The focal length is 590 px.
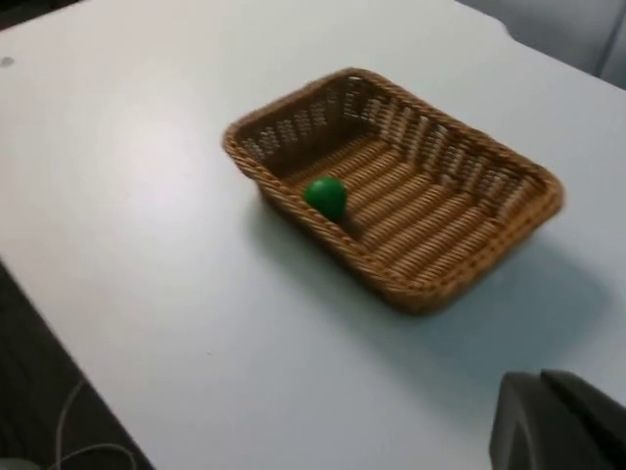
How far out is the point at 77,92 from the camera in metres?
0.743

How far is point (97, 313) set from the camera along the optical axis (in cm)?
52.7

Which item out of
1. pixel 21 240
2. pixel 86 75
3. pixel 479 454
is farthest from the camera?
pixel 86 75

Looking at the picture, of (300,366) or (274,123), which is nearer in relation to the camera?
(300,366)

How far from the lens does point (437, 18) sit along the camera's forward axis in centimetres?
85.3

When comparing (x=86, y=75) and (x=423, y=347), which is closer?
(x=423, y=347)

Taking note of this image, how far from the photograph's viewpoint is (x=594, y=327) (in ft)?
1.673

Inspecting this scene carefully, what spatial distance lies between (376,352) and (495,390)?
0.320 ft

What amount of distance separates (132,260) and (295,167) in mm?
198

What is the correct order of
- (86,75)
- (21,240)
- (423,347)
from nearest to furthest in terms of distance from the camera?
1. (423,347)
2. (21,240)
3. (86,75)

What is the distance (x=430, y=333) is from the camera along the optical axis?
1.663 ft

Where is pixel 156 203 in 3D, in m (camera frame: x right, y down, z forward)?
(-0.160, -0.050, 0.614)

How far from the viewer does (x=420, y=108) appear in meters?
0.612

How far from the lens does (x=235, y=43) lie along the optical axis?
0.816 meters

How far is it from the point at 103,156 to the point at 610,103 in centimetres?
59.2

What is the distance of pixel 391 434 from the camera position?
44.9 centimetres

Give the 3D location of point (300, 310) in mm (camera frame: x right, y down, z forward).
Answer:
(-10, 52, 524)

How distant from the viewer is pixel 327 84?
63.9 cm

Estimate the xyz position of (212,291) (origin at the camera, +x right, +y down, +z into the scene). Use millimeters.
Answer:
(-90, 36, 540)

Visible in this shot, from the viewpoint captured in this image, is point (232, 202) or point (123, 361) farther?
point (232, 202)

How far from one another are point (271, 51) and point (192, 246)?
0.352 m

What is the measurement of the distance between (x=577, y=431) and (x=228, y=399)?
401 mm

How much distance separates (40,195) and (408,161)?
0.389m
